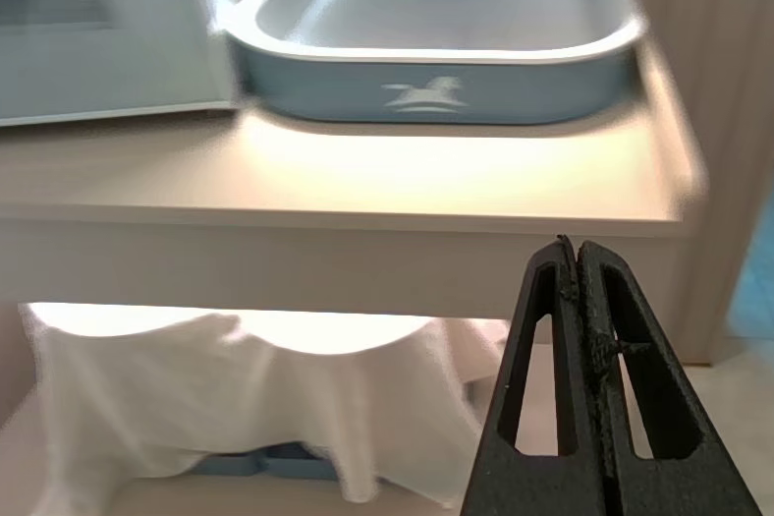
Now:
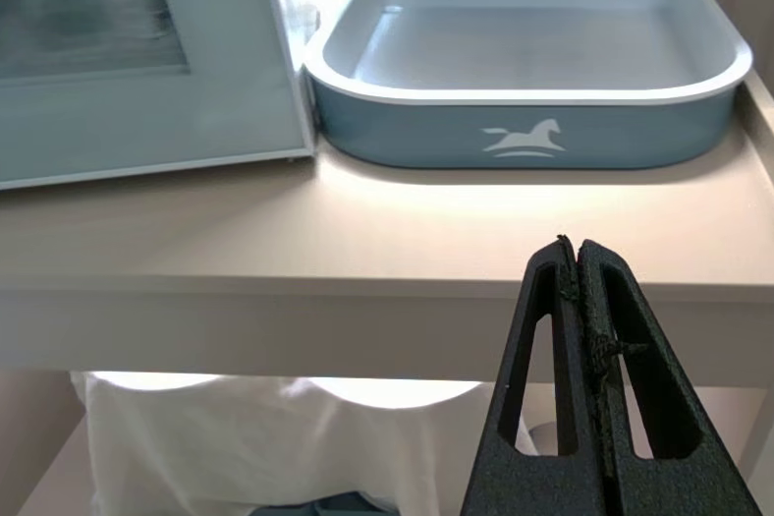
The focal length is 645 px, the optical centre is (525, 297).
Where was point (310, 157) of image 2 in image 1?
[231, 110]
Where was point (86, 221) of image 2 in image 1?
[22, 160]
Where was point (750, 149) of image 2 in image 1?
[637, 108]
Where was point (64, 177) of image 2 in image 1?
[2, 120]
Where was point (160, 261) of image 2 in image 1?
[85, 194]
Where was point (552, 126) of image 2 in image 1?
[453, 83]
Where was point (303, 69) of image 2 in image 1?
[224, 30]
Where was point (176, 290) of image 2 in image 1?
[99, 220]
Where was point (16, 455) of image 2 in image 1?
out of view
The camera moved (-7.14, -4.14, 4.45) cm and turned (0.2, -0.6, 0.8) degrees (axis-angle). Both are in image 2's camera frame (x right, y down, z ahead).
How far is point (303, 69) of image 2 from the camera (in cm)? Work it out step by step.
Same point in image 1: (224, 30)
Lens distortion: small
Without the rotation = (224, 30) rotated by (-0.2, 0.6, -0.8) degrees = (229, 38)
Shift in x = 229 - 303 = -74 px
Pixels from centre = 229 - 525 = -296 px
Depth = (focal length · move right - pixels from centre · move ahead) / shift = (645 · (-7.14) - (-296) · 4.45) / (-74) = (-4605.3 - (-1317.2)) / (-74) = -3288.1 / (-74) = 44.4 cm
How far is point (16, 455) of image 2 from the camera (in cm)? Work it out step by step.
Same point in image 1: out of view, so can't triangulate
Depth by eye ≈ 78.5 cm
